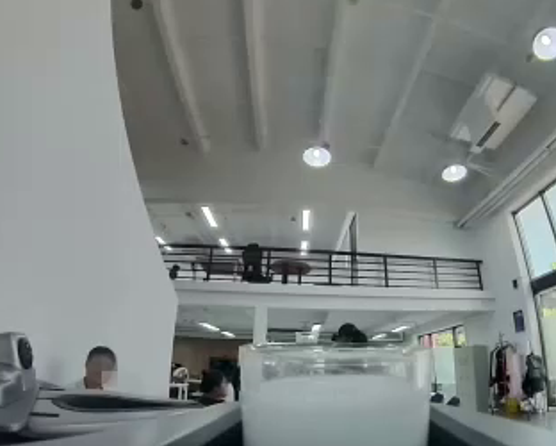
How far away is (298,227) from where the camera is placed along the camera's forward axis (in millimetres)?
7594

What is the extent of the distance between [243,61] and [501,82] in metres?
4.112

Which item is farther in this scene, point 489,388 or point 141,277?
point 489,388

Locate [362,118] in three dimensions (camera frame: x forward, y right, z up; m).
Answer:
(4.989, 1.556, 2.071)

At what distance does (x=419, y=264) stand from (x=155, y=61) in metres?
6.549

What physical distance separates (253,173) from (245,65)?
2229mm

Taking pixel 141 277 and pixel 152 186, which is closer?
pixel 141 277

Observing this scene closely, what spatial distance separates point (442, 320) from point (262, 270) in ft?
16.253

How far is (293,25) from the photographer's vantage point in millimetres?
3931

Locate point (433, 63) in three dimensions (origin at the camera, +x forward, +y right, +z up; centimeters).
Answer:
(364.6, 232.5, 269.2)

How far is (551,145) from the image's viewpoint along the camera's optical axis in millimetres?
3016

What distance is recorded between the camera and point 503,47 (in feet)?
9.579

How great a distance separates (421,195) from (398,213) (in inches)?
32.00

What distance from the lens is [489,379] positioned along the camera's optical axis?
3.772m

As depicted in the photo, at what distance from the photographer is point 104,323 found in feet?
5.940

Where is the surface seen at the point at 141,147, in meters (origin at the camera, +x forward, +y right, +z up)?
(6.480, -3.309, 1.873)

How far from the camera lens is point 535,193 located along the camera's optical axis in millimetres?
3741

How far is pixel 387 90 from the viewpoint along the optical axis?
4.373 meters

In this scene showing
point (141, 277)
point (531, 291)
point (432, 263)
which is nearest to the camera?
point (141, 277)

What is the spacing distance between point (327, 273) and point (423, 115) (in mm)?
3706

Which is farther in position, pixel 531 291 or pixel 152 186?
pixel 152 186

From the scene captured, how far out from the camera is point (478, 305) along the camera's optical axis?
14.349 ft

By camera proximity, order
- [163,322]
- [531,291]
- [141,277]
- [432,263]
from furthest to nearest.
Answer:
[432,263], [531,291], [163,322], [141,277]
